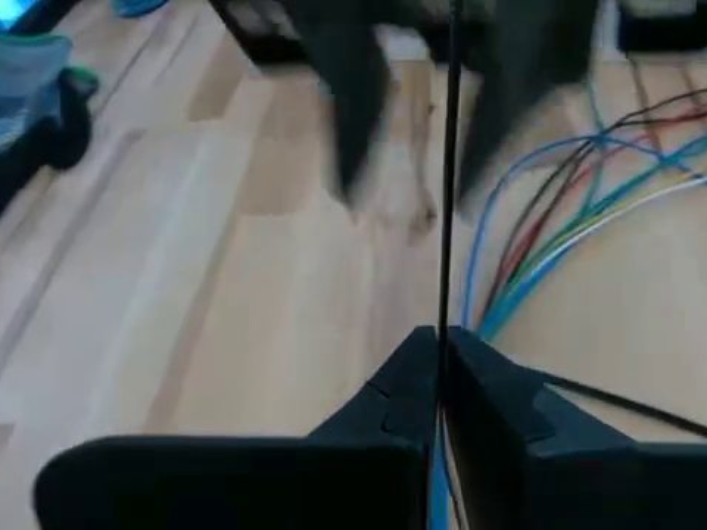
depth at point (224, 122):
39.3 cm
depth at point (264, 380):
24.8 cm
point (622, 318) distance to camera:
22.1 cm
point (510, 402) camera range:
6.7 cm
sensor-to-point (120, 430) distance:
25.0 cm
dist point (19, 418) to point (622, 318):
31.8 cm
line length point (264, 380) to point (510, 402):
19.7 cm
farther target (point (398, 61), point (19, 418)):
point (398, 61)
